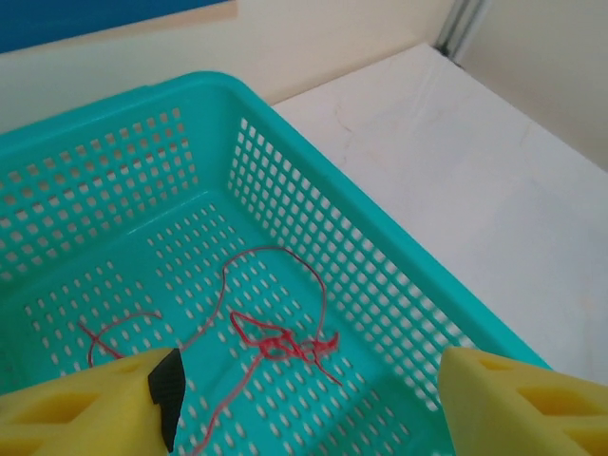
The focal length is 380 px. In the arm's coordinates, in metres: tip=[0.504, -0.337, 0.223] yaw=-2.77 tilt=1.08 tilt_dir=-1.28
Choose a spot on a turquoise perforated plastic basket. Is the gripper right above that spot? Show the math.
Turquoise perforated plastic basket: at (380, 276)
Going straight down, the gripper lands at: (267, 446)
Offset right in the picture ≈ 0.068 m
Offset up in the picture ≈ 0.096 m
Picture right, in the arm's axes = (cos(yaw), sin(yaw)) = (cos(-2.77), sin(-2.77)) = (-0.932, -0.363)
Picture up, in the arm's axes = (-sin(yaw), cos(yaw)) = (0.363, -0.932)
Move = offset right * picture right + offset up * picture up = 0.068 * (-0.932, -0.363) + 0.096 * (0.363, -0.932) = (-0.029, -0.114) m
Goal = tip + move = (0.504, -0.337) + (-0.029, -0.114) = (0.475, -0.451) m
Length of the move = sqrt((-0.029)^2 + (-0.114)^2) = 0.118 m
Lined up (within 0.02 m)? 0.118 >= 0.02, so no
